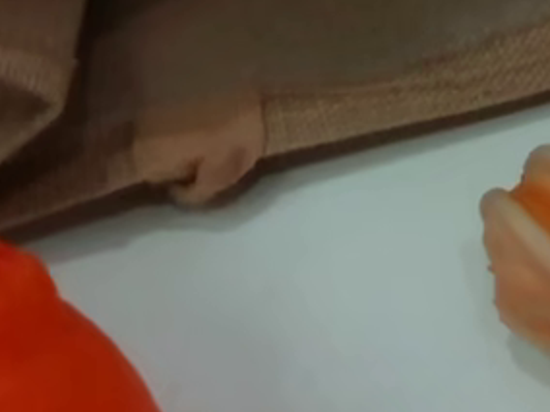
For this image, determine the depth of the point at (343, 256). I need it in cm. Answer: The camera is 30.2 cm from the point at (343, 256).
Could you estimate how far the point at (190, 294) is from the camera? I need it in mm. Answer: Approximately 304 mm.
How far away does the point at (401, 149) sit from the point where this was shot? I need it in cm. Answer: Close to 33.2 cm.
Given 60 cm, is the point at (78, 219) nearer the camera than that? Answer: Yep.
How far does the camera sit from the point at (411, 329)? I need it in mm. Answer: Depth: 277 mm.
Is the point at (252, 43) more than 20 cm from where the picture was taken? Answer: Yep.
